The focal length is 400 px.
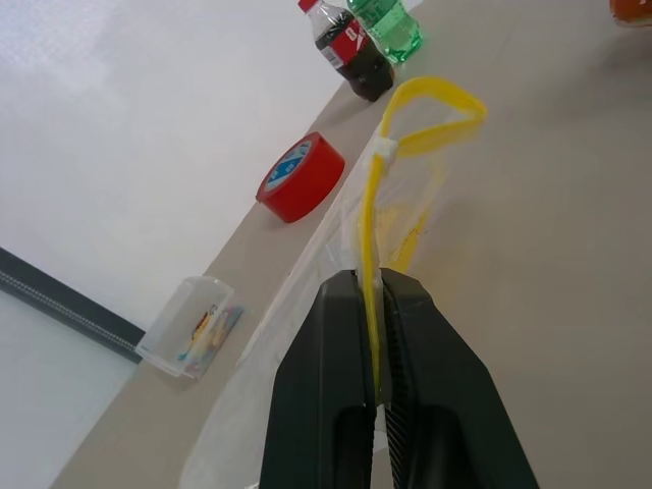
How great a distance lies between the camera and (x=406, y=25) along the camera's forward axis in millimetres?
537

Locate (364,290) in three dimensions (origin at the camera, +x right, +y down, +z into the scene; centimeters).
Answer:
(0.8, 0.9, 8.2)

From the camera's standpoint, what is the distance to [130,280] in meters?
0.77

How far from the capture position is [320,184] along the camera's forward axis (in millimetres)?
458

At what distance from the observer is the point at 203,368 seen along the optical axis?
40.6 centimetres

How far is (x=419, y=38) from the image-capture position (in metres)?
0.56

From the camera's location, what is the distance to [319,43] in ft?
1.65

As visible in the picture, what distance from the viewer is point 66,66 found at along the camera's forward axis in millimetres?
662

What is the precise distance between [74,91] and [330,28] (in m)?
0.47

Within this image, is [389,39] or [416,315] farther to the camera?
[389,39]

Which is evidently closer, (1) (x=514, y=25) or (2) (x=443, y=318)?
(2) (x=443, y=318)

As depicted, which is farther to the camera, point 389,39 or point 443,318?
point 389,39

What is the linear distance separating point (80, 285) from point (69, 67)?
0.38m

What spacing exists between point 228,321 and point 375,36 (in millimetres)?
419

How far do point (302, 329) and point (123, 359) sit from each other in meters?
0.81

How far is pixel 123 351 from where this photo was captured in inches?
29.58

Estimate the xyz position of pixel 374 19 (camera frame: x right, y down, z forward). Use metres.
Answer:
(0.065, -0.296, 0.522)

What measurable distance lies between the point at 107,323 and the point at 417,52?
0.70 metres

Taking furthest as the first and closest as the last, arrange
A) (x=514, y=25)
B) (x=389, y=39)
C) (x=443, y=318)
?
(x=389, y=39)
(x=514, y=25)
(x=443, y=318)

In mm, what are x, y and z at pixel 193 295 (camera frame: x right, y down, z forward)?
(-171, 66, 520)

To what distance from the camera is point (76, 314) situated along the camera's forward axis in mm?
718

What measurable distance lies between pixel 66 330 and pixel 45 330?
33 millimetres

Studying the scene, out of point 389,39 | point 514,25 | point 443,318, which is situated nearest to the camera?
point 443,318
